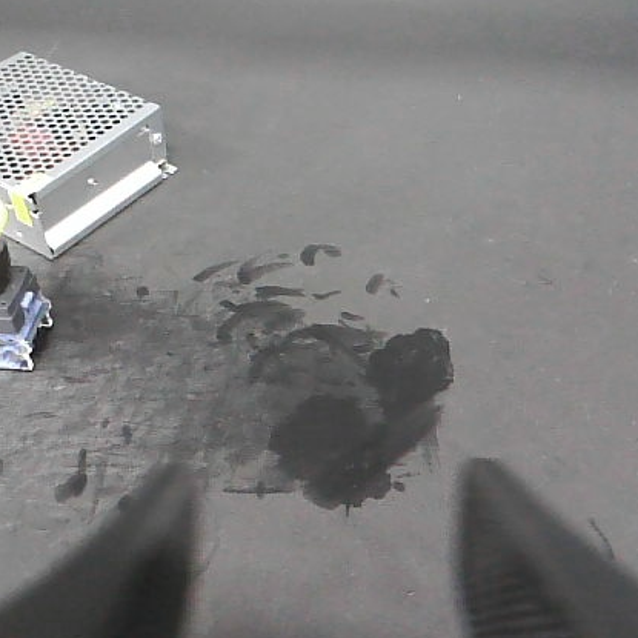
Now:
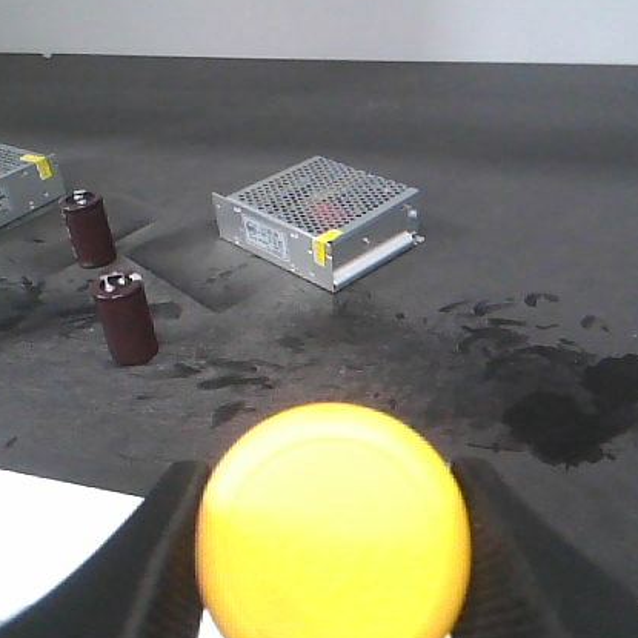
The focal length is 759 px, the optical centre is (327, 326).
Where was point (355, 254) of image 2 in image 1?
[77, 203]
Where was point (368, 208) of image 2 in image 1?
[90, 136]
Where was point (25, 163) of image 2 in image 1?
out of view
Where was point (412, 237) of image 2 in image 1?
[160, 168]
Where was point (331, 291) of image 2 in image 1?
[48, 257]
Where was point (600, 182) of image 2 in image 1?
[390, 78]
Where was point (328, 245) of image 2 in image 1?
[29, 199]
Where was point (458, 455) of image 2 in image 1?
[212, 510]
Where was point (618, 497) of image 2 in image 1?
[408, 549]
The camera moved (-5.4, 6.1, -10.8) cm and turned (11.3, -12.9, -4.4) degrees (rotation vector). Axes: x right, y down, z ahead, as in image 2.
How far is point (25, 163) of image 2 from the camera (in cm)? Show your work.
Same point in image 1: out of view, so can't triangulate
Estimated depth ~ 65.4 cm
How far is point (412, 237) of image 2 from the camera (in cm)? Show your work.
Same point in image 1: (160, 168)
Lens distortion: small
Without the rotation = (160, 168) rotated by (-11.3, 12.9, 4.4) degrees = (342, 317)
Shift in y = 317 - 237 = 80 px
Pixels from centre = 317 - 326 = -9 px
Depth = (focal length * move down - pixels from centre * move ahead) / shift = (759 * 6.1 - (-9) * (-10.8)) / 80 = (4629.9 - 97.2) / 80 = 4532.7 / 80 = 56.7 cm
